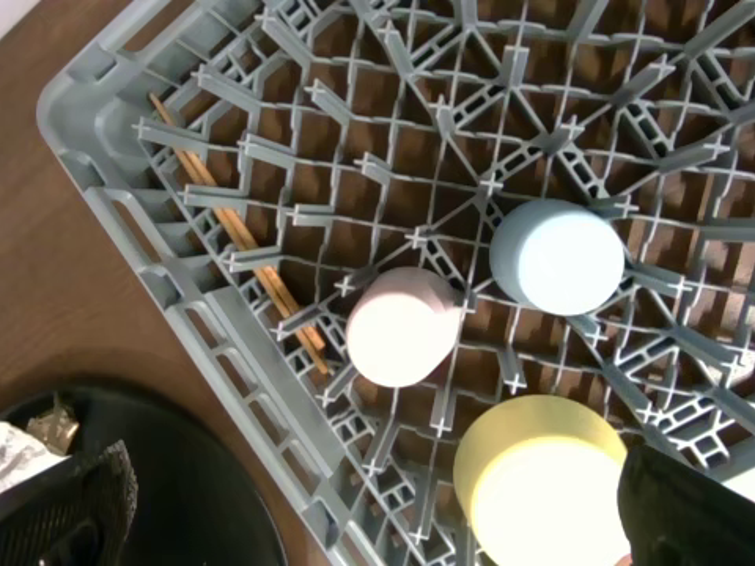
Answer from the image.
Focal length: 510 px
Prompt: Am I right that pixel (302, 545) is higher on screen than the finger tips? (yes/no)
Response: No.

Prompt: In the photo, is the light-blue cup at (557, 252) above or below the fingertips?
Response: Above.

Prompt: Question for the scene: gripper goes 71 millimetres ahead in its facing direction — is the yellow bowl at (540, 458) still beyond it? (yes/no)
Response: Yes.

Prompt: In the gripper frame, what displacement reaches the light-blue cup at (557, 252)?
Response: 99 millimetres to the right, then 29 millimetres down, then 186 millimetres forward.

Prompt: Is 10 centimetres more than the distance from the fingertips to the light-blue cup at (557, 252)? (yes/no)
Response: No.

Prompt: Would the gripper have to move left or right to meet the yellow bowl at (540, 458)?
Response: right

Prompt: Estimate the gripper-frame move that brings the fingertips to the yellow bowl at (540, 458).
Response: 99 millimetres to the right, then 152 millimetres down, then 163 millimetres forward.

